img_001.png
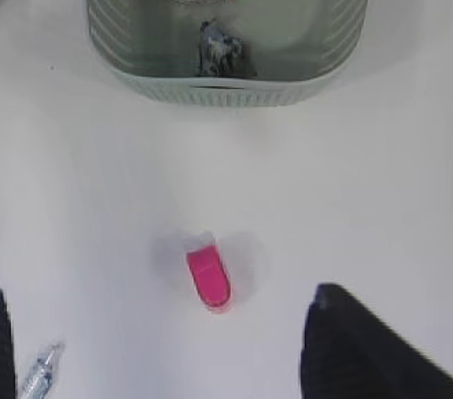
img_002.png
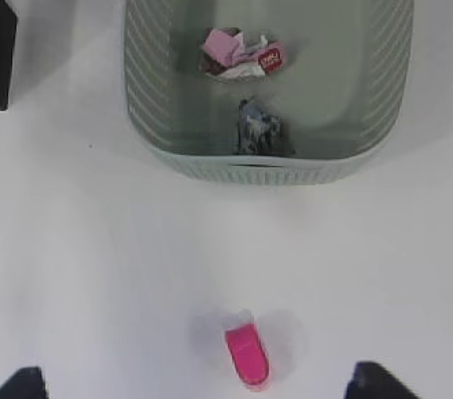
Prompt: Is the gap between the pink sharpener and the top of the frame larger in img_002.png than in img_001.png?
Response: yes

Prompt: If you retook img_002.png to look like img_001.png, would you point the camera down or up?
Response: down

